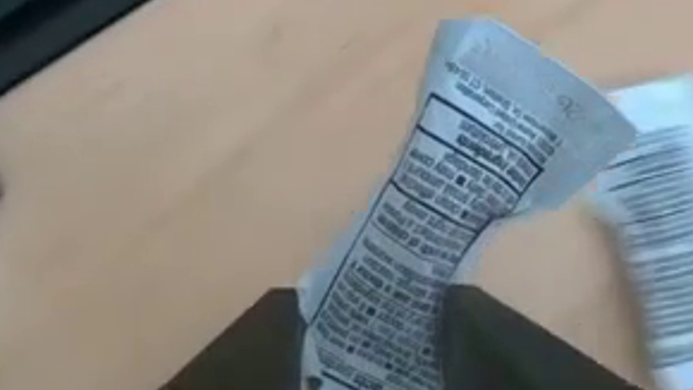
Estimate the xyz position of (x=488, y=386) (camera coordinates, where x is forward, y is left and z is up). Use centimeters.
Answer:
(8.7, -1.6, -2.1)

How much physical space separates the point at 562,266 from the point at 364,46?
61mm

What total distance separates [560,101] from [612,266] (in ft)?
0.212

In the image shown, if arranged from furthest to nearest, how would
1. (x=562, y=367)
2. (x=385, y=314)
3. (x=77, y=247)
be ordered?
(x=77, y=247)
(x=385, y=314)
(x=562, y=367)

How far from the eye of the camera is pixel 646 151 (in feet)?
0.545

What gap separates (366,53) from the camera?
0.165 m

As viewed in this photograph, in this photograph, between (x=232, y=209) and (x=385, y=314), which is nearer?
(x=385, y=314)

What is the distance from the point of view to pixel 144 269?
0.151 m

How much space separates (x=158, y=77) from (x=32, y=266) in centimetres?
4.5

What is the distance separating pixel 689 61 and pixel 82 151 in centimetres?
13.2

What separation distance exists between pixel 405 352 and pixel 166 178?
70 millimetres

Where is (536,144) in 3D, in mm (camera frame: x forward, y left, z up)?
(109, -26, 7)

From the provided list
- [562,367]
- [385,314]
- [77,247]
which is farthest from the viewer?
[77,247]

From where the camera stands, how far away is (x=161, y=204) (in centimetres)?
15.3

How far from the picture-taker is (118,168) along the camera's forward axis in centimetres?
15.3

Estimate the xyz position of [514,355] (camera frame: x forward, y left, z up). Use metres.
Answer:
(0.082, -0.017, -0.017)

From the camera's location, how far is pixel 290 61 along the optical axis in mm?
162

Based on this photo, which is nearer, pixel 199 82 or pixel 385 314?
pixel 385 314

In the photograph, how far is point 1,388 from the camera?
0.144 m

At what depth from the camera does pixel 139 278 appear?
15.0cm

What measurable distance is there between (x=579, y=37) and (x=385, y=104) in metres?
0.046

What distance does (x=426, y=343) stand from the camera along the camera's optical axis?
4.19 inches

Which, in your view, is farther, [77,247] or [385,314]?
[77,247]
